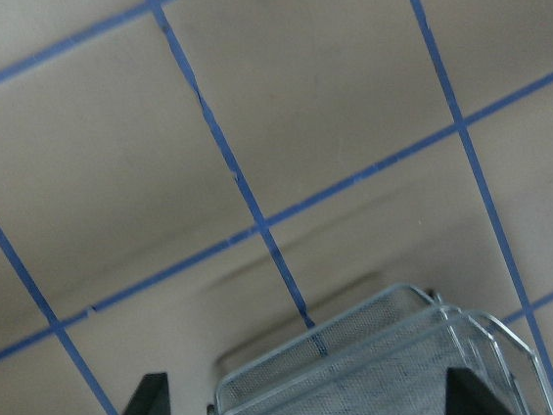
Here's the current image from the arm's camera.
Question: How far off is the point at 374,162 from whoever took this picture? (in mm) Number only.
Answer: 506

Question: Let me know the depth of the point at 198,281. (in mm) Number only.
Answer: 497

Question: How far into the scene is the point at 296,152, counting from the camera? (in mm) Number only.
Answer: 492

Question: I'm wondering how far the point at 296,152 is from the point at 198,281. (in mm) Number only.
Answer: 178

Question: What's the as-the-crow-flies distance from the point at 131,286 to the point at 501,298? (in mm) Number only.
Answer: 437

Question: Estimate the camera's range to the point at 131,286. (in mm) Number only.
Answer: 488

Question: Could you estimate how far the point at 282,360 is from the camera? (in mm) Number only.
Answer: 524

